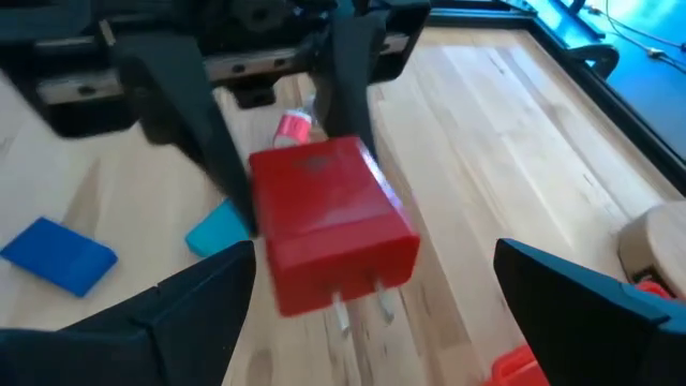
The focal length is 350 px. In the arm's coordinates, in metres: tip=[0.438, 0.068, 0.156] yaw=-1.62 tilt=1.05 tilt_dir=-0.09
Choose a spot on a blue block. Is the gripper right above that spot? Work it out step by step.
Blue block: pixel (50, 251)
Spot straight below the gripper: (384, 252)
Error right in the image ≈ -0.207 m
Error up in the image ≈ 0.063 m
Image right, in the arm's axes = (cos(yaw), sin(yaw)) = (cos(-1.62), sin(-1.62)) = (-0.049, -0.999)
Image up, in the arm's axes = (-sin(yaw), cos(yaw)) = (0.999, -0.049)
Move = error right × image right + error up × image up = -0.207 × (-0.049, -0.999) + 0.063 × (0.999, -0.049) = (0.073, 0.204) m
New position = tip + move = (0.438, 0.068) + (0.073, 0.204) = (0.511, 0.272) m
Distance to move = √(0.073² + 0.204²) = 0.217 m
Lined up (within 0.02 m)? 0.217 ≥ 0.02, so no
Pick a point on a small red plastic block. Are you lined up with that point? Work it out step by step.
Small red plastic block: pixel (341, 239)
Spot straight below the gripper: (384, 252)
Error right in the image ≈ -0.014 m
Error up in the image ≈ -0.005 m, after correcting for the viewing angle (in raw pixels, the point is above the landing spot)
Image right, in the arm's axes = (cos(yaw), sin(yaw)) = (cos(-1.62), sin(-1.62)) = (-0.049, -0.999)
Image up, in the arm's axes = (-sin(yaw), cos(yaw)) = (0.999, -0.049)
Move = error right × image right + error up × image up = -0.014 × (-0.049, -0.999) + (-0.005) × (0.999, -0.049) = (-0.004, 0.014) m
New position = tip + move = (0.438, 0.068) + (-0.004, 0.014) = (0.434, 0.082) m
Distance to move = √((-0.004)² + 0.014²) = 0.015 m
Lined up (within 0.02 m)? 0.015 < 0.02, so yes
